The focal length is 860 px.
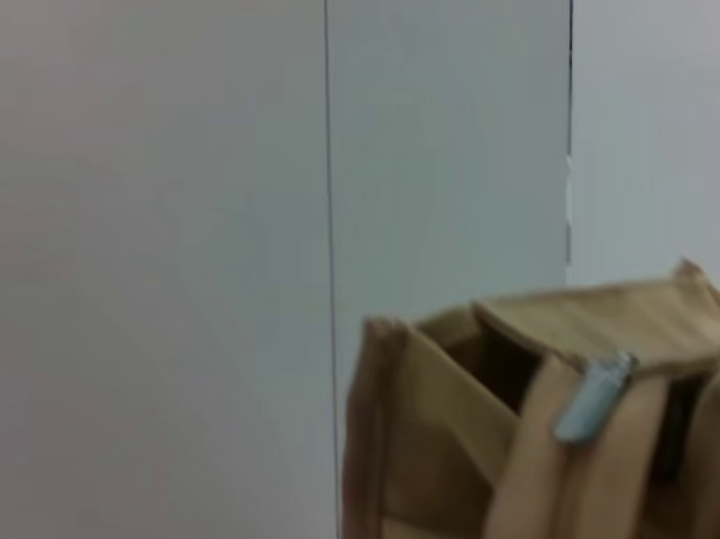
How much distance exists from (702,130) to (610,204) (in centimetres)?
11.7

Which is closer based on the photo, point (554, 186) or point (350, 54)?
point (350, 54)

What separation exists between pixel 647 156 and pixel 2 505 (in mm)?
716

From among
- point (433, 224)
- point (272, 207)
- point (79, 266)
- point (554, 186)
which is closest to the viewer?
point (79, 266)

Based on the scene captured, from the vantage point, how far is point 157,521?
1.629ft

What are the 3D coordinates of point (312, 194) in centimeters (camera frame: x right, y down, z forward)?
(-3.3, -5.2, 59.1)

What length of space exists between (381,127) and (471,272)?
0.595 ft

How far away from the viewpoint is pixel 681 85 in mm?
879

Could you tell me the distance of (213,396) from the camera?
525 millimetres

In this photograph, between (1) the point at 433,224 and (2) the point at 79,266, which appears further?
(1) the point at 433,224

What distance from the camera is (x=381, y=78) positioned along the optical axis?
25.60 inches

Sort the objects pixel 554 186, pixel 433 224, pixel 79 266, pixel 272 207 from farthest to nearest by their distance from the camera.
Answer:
pixel 554 186
pixel 433 224
pixel 272 207
pixel 79 266

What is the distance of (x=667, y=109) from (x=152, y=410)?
0.637 m

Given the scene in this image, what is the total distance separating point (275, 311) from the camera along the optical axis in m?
0.566

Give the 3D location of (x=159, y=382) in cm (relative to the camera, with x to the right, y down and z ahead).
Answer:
(-11.5, 6.5, 49.2)

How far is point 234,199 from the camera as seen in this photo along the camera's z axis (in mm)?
531

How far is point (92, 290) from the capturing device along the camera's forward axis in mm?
452

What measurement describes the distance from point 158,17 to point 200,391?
21.9 cm

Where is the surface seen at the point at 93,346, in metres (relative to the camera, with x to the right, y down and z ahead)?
(-0.142, 0.041, 0.455)

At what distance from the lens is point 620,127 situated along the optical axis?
918mm

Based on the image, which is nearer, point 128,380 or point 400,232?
point 128,380

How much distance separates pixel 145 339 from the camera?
482 millimetres

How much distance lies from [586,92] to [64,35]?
2.118 feet
